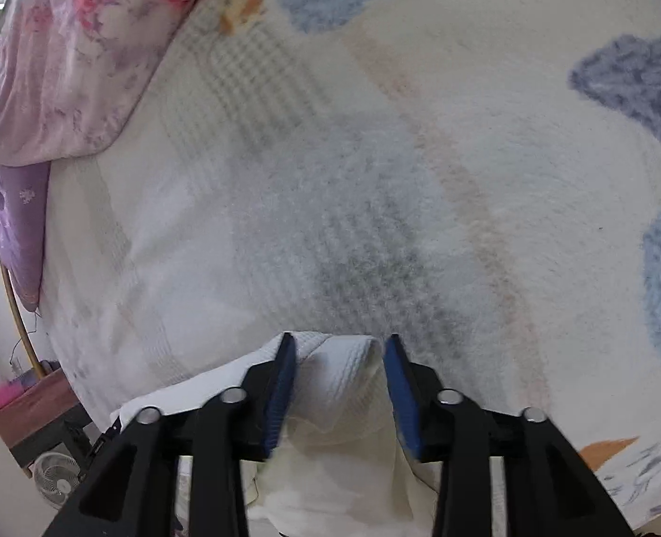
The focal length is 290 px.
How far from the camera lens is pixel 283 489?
6.40 inches

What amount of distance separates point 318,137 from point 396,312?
0.314 ft

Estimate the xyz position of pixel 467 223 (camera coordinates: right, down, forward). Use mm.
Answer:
(60, -20, 117)

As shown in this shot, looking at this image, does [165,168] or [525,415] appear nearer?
[525,415]

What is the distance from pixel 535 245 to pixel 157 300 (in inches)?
10.74

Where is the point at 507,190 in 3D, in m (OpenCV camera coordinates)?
(0.076, -0.034, 0.106)

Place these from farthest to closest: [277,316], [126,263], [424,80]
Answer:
[126,263]
[277,316]
[424,80]

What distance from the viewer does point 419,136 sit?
0.115 metres

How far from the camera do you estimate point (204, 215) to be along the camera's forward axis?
17.7 cm

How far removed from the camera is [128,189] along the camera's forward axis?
0.212 metres

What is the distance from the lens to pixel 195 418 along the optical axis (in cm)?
6.8

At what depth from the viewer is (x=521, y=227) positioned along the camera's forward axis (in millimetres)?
107

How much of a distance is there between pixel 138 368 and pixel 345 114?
1.141ft

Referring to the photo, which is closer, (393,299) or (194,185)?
(393,299)

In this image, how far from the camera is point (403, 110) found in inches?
4.50

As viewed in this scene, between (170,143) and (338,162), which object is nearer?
(338,162)

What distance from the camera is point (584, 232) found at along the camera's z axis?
94 millimetres

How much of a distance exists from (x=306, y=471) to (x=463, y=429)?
5.92 inches

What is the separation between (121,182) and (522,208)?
30.8cm

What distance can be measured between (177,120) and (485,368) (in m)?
0.250

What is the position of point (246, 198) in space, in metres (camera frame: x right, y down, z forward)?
(-0.049, -0.041, 0.161)

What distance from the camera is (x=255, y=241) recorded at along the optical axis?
16.5 centimetres

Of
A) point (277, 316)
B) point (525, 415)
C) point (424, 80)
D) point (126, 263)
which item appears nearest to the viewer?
point (525, 415)
